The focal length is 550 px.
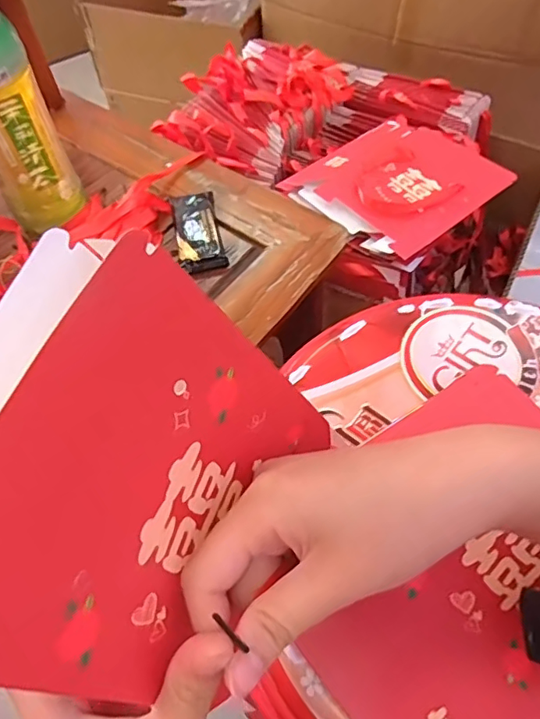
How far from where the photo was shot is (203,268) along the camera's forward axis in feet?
1.519

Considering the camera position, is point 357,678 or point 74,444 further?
point 357,678

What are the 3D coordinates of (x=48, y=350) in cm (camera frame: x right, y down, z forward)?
(-6.2, -0.2, 15.2)

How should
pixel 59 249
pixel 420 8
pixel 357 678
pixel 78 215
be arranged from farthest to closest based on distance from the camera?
1. pixel 420 8
2. pixel 78 215
3. pixel 357 678
4. pixel 59 249

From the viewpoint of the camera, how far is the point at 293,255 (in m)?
0.473

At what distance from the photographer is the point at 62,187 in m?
0.462

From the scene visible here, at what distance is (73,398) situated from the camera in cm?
16.2

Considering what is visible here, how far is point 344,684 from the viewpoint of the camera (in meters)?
0.250

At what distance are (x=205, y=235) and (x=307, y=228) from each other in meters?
0.092

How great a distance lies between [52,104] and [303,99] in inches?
12.57

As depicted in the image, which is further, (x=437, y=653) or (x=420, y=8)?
(x=420, y=8)

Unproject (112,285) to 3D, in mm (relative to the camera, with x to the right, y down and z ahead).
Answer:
(-47, -22, 163)

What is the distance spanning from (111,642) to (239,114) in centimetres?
67.5

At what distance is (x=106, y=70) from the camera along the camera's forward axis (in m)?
1.107

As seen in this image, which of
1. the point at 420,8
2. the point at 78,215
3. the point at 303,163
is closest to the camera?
the point at 78,215

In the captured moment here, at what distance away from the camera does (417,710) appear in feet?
0.790

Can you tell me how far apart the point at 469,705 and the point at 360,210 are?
1.438 ft

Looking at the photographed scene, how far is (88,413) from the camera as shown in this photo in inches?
6.56

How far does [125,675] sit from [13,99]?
0.382 meters

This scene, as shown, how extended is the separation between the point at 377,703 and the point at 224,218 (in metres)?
0.391

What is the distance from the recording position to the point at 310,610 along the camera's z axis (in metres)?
0.186

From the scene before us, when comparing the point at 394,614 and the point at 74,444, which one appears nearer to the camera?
the point at 74,444

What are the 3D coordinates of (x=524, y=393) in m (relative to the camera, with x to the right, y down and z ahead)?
(0.154, 0.020, 0.330)
